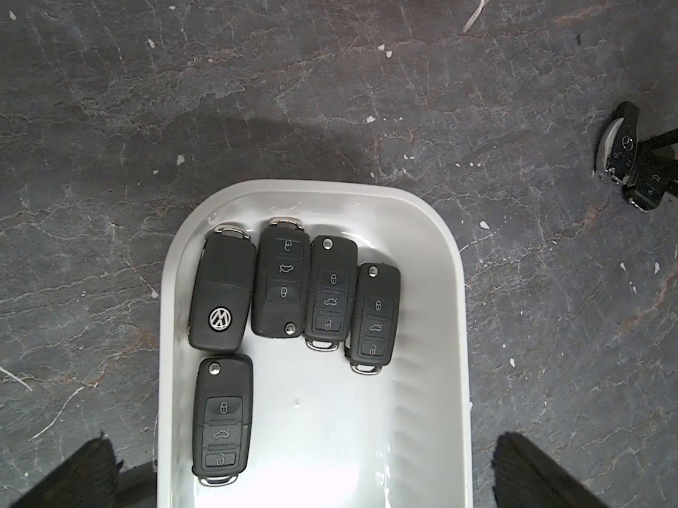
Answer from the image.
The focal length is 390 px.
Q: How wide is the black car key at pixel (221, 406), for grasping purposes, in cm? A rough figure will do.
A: 3
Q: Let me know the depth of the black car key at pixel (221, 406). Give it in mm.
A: 221
